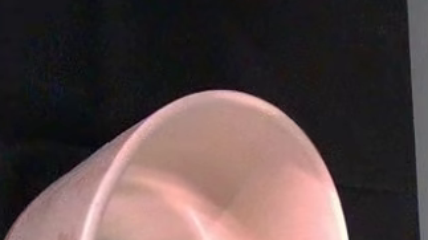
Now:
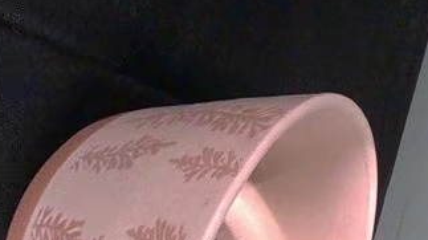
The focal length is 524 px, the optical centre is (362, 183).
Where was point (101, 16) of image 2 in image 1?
[22, 99]
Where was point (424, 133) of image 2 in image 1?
out of view
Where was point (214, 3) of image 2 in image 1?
[137, 63]
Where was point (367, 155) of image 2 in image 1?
[299, 143]
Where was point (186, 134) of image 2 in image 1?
[87, 162]
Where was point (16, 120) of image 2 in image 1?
out of view
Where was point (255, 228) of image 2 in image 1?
out of view
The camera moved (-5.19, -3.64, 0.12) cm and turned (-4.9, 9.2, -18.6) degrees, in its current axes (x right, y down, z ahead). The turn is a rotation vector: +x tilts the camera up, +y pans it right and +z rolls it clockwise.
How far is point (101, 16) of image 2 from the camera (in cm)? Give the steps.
Same point in image 1: (22, 99)
Lens distortion: too large to triangulate
Estimated depth ≈ 16.2 cm
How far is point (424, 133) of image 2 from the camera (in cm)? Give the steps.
Same point in image 1: out of view, so can't triangulate
Estimated depth ≈ 80.7 cm
